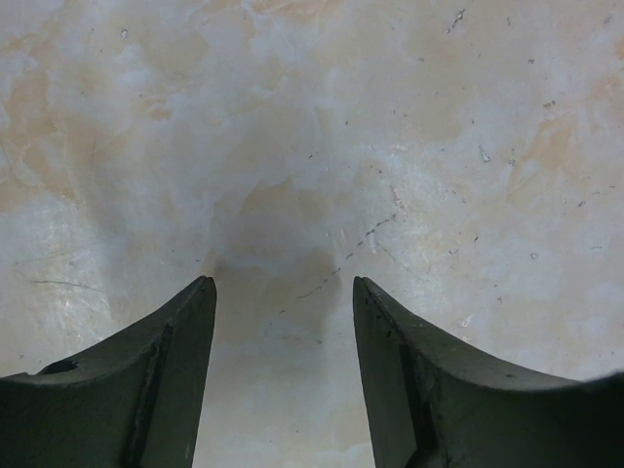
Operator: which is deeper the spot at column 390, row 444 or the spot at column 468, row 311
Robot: spot at column 468, row 311
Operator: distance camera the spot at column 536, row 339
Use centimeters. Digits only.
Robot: 18.2
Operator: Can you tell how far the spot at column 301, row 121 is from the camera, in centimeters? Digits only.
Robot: 15.5
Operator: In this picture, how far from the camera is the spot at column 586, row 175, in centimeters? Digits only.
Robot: 17.7
